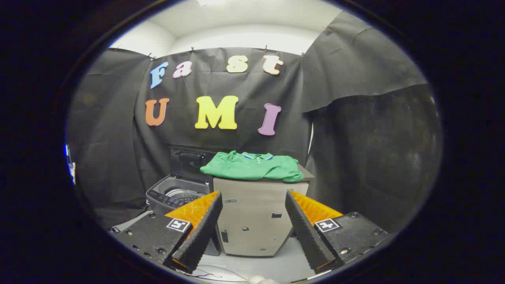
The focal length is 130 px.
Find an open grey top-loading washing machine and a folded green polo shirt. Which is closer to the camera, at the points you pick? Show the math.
Open grey top-loading washing machine: at (173, 195), depth ≈ 63.7 cm
Folded green polo shirt: at (252, 165), depth ≈ 50.7 cm
Compare the depths: 50.7 < 63.7
Closer: folded green polo shirt
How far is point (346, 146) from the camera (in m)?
0.61
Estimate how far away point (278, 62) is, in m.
0.97
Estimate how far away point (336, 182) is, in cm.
67.3
